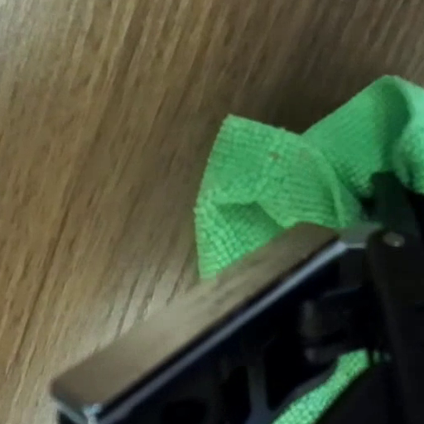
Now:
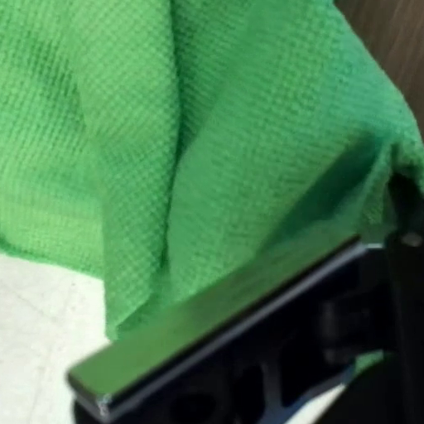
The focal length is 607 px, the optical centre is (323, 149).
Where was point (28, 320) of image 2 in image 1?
out of view
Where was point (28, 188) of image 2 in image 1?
out of view
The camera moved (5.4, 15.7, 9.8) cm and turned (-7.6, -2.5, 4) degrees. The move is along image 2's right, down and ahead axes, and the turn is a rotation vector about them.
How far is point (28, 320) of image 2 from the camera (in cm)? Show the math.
Same point in image 1: out of view, so can't triangulate
Estimated depth ≈ 107.8 cm
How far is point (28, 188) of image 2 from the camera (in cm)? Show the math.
Same point in image 1: out of view, so can't triangulate
Estimated depth ≈ 18.2 cm
